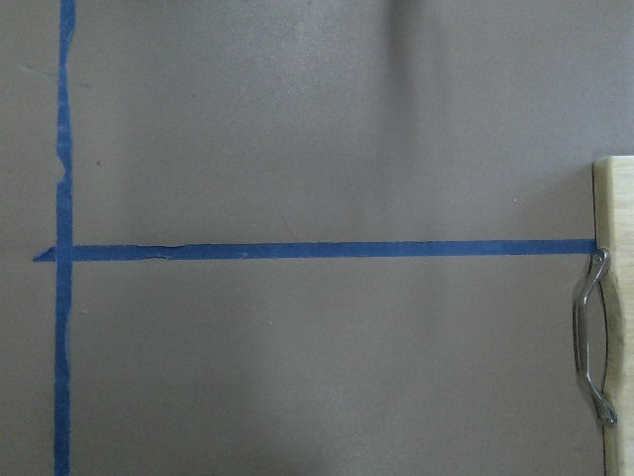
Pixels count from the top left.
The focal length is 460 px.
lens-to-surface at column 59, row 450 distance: 287 mm
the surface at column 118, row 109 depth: 296 mm
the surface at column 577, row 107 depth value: 321 mm
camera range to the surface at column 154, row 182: 297 mm
